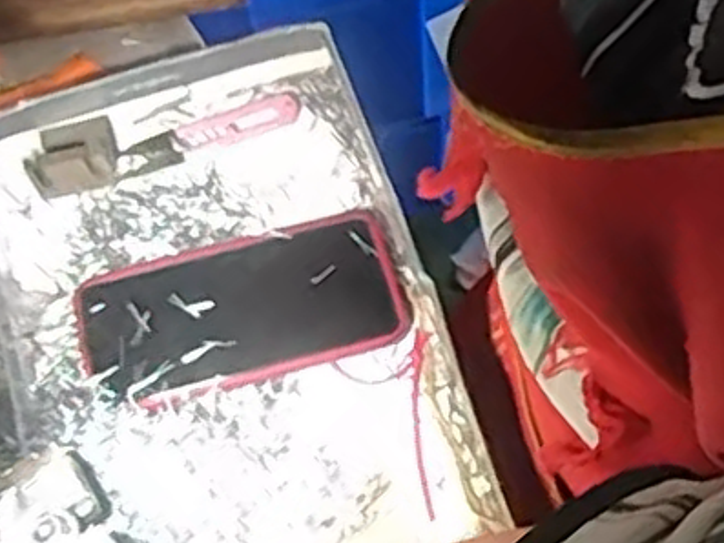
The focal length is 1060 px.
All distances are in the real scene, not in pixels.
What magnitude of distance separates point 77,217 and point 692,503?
1.377ft

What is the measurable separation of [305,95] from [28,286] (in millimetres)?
186

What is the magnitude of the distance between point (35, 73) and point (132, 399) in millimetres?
221

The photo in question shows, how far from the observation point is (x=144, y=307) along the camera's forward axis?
1.819 ft

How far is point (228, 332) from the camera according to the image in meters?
0.55

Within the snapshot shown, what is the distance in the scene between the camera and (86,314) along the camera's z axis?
552 mm

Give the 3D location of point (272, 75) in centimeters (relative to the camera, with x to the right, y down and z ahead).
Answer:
(-5.1, -11.4, 62.9)

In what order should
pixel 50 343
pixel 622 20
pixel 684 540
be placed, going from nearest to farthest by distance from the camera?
pixel 622 20
pixel 684 540
pixel 50 343

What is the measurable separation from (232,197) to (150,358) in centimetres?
10.7

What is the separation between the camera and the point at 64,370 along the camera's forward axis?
550 millimetres

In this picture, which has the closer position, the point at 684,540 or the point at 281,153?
the point at 684,540

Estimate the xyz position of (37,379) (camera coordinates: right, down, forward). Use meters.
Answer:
(-0.162, 0.055, 0.552)

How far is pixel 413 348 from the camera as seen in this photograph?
1.820ft

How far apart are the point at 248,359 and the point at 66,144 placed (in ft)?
0.57

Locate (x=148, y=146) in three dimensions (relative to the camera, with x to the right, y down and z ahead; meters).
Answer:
(-0.119, -0.070, 0.617)

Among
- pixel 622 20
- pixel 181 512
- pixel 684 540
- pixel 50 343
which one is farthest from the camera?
pixel 50 343

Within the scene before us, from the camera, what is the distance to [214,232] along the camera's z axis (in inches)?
23.24

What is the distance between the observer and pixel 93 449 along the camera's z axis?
0.53 m

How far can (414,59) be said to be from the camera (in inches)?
41.04

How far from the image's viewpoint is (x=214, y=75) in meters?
0.62

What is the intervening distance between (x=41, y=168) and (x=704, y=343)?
46.0 centimetres

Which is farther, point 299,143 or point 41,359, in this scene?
point 299,143
